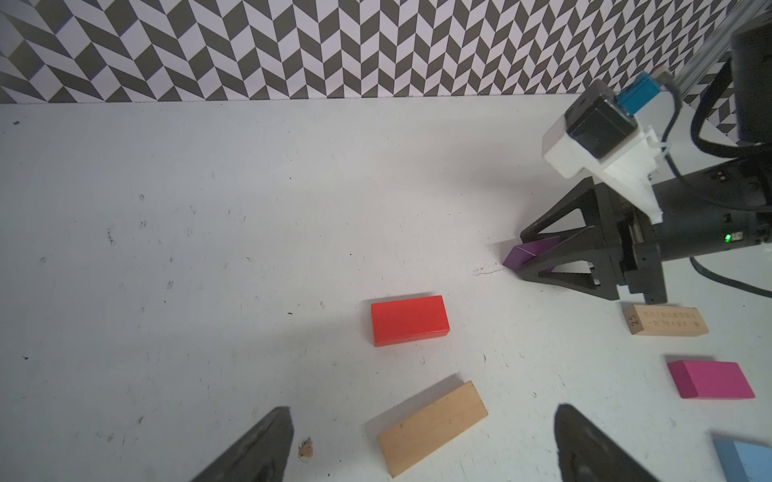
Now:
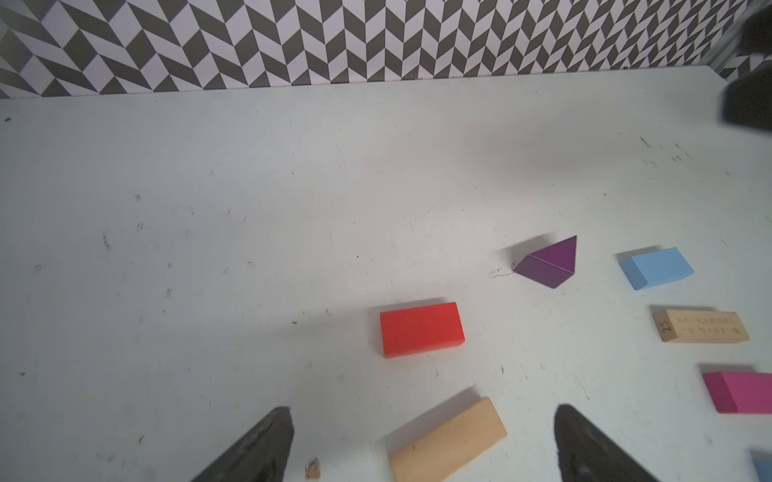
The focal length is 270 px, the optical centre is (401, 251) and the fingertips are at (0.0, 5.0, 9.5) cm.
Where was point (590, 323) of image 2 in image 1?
[566, 316]
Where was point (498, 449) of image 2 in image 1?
[480, 429]
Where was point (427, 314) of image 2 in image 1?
[415, 306]
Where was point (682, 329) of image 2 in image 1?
[649, 322]
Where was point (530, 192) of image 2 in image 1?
[512, 198]
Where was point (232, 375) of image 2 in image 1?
[229, 362]
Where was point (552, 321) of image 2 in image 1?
[531, 314]
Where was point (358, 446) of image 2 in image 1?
[349, 427]
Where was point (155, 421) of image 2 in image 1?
[154, 405]
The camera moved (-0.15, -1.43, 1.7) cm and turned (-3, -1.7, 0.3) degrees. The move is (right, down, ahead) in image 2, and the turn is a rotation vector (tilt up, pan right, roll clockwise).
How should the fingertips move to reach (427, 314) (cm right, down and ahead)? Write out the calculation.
Same point in image 1: (415, 306)
Lens distortion: small
With the camera's turn undone = (415, 306) rotated by (3, 1.7, -0.3) degrees = (423, 291)
Disparity in y = 291 − 314 = -23 px
Pixels from centre = 291 − 251 = 40 px
Depth = (focal length × move down − pixels from centre × move ahead) ÷ disparity = (270 × (-1.43) − 40 × 1.7) ÷ (-23) = (-386.1 − 68) ÷ (-23) = -454.1 ÷ (-23) = 19.7 cm
Right of the camera ≈ 1.9 cm
Down from the camera ≈ 4.3 cm
Offset = (right, down, depth) − fingertips = (1.9, 4.3, 19.7) − (0.0, 5.0, 9.5) = (1.9, -0.7, 10.2) cm
Between the fingers? no
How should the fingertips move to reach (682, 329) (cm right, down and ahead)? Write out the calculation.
Same point in image 1: (649, 322)
Lens distortion: small
With the camera's turn undone = (649, 322) rotated by (3, 1.7, -0.3) degrees = (661, 308)
Disparity in x = 661 − 682 = -21 px
Pixels from centre = 661 − 401 = 260 px
Depth = (focal length × move right − pixels from centre × move ahead) ÷ disparity = (270 × (-0.15) − 260 × 1.7) ÷ (-21) = (-40.5 − 442) ÷ (-21) = -482.5 ÷ (-21) = 23.0 cm
Right of the camera ≈ 24.0 cm
Down from the camera ≈ 6.1 cm
Offset = (right, down, depth) − fingertips = (24.0, 6.1, 23.0) − (0.0, 5.0, 9.5) = (24.0, 1.1, 13.5) cm
Between the fingers? no
